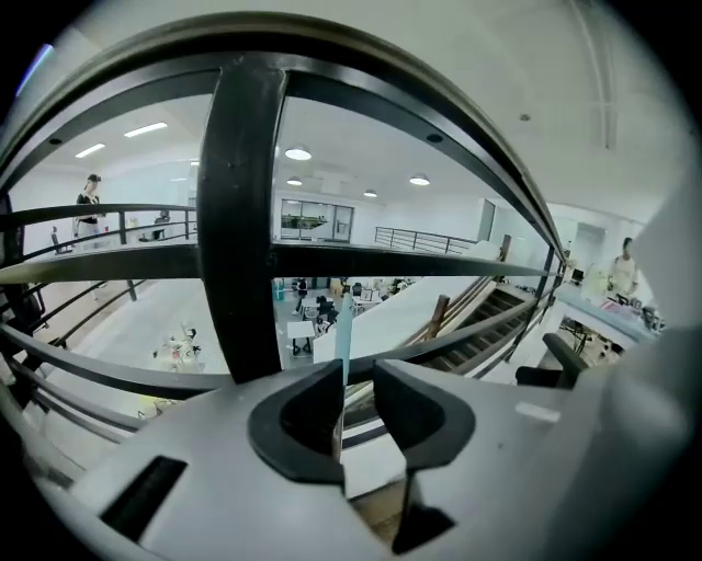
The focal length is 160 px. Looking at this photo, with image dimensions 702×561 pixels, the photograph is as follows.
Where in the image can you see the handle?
(344,328)

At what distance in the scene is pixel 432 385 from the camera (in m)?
0.068

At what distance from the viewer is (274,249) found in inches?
5.07

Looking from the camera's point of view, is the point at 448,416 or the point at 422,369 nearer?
the point at 448,416

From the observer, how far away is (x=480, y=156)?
17.1cm

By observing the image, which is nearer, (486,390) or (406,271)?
(486,390)

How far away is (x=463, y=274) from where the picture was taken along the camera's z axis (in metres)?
0.250

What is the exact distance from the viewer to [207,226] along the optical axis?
0.097 meters

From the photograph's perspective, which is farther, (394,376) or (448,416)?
(394,376)

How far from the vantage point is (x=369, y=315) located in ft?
7.158

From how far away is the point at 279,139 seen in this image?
0.362 feet

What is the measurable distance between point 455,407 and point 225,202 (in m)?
0.180

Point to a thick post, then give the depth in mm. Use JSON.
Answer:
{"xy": [247, 218], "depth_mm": 107}

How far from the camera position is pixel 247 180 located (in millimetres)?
97

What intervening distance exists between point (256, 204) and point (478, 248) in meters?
3.756

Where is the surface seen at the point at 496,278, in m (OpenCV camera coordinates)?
(3.443, -0.020, 3.281)

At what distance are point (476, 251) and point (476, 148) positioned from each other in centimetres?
345.0

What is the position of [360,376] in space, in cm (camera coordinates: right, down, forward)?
(1.0, 14.5, 22.7)

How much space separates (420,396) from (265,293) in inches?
5.26
